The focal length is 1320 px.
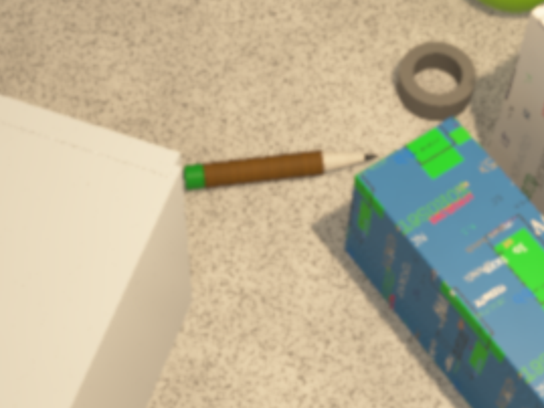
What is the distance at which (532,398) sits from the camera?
67.0cm

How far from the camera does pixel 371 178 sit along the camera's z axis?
72.2 centimetres

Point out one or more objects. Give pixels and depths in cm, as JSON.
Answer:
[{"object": "marker", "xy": [267, 168], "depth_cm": 81.3}]

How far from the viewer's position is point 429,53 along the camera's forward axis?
852 millimetres

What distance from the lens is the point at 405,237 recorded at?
2.316 ft

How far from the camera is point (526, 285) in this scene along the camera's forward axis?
0.69 m

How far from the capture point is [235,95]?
856 millimetres
